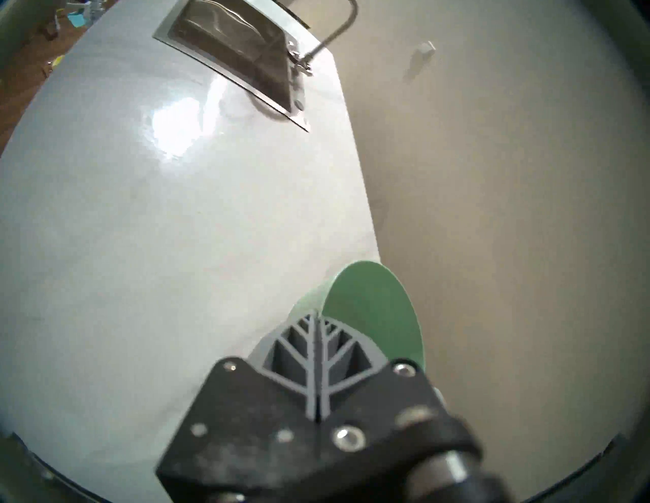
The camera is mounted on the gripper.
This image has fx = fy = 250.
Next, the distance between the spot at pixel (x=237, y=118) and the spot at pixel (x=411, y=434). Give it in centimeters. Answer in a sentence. The distance separating the spot at pixel (x=237, y=118) and the spot at pixel (x=411, y=434) is roughly 58.1 cm.
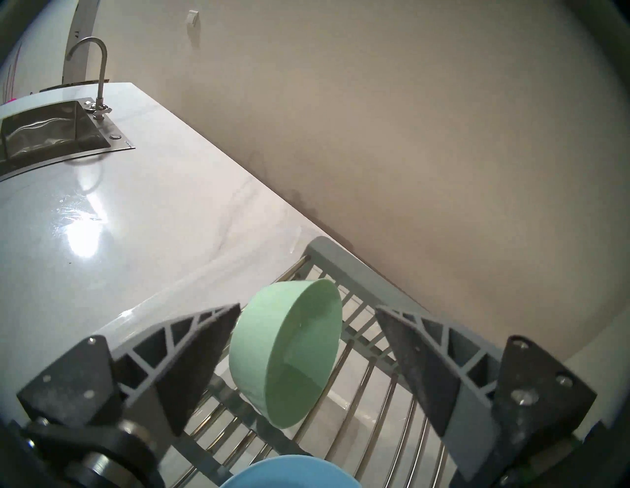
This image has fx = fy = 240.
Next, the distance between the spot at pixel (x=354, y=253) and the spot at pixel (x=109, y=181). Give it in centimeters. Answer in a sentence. The distance separating the spot at pixel (x=354, y=253) and the spot at pixel (x=109, y=181) is roughly 86.1 cm.
